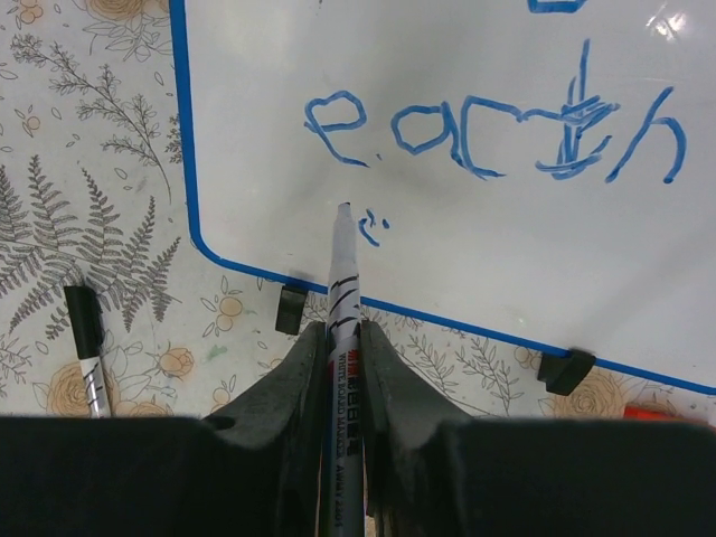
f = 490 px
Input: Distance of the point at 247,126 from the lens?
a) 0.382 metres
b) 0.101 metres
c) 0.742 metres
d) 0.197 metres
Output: d)
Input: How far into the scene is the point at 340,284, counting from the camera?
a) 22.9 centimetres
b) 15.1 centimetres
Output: b)
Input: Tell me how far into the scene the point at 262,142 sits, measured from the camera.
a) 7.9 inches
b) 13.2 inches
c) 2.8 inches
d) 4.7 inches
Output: a)
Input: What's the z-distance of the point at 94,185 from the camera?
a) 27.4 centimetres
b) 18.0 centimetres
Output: a)
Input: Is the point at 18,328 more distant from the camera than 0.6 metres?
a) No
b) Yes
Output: a)
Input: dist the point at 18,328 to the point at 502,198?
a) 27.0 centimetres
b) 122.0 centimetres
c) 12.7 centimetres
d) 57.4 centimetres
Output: a)
